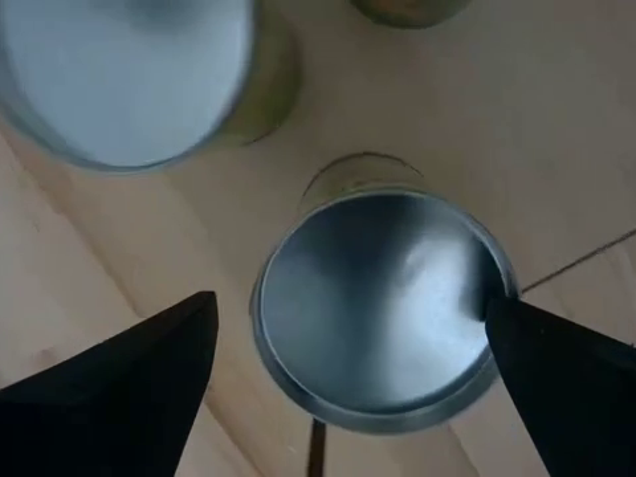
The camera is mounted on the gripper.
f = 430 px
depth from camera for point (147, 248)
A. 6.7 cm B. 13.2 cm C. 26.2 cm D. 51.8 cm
C.
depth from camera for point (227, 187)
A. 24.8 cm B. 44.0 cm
A.
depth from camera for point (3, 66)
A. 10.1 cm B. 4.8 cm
A.
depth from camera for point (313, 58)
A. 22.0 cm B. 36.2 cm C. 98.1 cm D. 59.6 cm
A.
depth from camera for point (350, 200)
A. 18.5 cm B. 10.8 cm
B.
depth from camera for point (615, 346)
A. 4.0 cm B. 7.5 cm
B.
